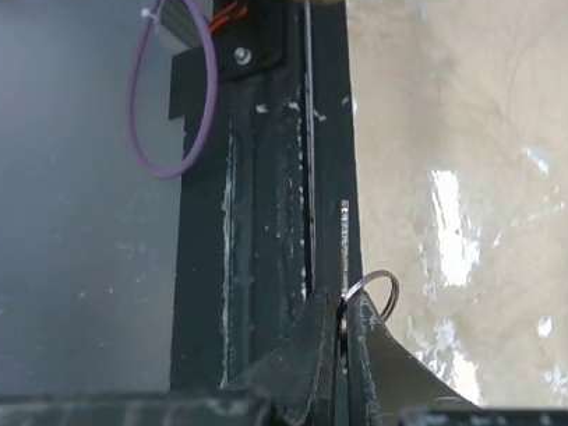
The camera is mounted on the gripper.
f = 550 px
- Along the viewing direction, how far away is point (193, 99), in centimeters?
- 47.9 cm
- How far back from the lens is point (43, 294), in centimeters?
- 50.3 cm
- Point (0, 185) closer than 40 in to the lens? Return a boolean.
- True
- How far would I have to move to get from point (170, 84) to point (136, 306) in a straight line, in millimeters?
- 196 mm
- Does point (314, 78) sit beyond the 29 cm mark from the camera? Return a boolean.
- True
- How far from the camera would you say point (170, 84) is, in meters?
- 0.501 m
